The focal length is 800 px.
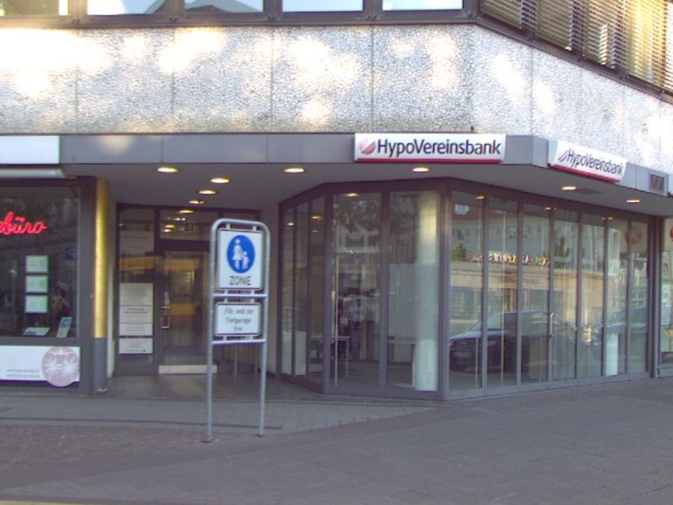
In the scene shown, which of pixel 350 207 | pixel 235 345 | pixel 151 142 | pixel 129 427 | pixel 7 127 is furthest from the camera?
pixel 235 345

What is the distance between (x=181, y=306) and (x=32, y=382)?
38.2ft

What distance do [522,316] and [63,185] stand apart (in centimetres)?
724

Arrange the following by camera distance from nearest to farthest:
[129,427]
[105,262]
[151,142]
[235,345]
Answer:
1. [129,427]
2. [151,142]
3. [105,262]
4. [235,345]

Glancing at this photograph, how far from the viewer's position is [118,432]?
787cm

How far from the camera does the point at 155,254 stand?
1447 centimetres

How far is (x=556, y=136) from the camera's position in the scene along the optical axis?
404 inches

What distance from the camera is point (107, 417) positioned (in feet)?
29.1

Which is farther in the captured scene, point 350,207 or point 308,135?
point 350,207

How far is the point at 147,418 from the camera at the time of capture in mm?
8859

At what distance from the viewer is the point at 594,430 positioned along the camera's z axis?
9110 mm

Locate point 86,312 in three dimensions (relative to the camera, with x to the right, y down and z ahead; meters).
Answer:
(-3.56, 0.81, 11.08)

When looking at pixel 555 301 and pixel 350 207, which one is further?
pixel 350 207

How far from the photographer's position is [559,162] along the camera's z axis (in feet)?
34.1

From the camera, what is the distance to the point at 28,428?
799 cm

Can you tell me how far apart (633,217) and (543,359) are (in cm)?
332

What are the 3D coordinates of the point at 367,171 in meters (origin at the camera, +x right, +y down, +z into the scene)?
(0.40, -1.07, 11.19)

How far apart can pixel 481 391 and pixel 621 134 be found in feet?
16.3

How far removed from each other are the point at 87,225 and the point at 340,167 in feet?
12.0

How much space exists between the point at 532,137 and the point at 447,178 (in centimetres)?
152

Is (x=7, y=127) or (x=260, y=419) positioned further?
(x=7, y=127)

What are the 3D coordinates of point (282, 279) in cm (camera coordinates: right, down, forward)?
(-95, 45, 1393)

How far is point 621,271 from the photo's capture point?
49.3 feet
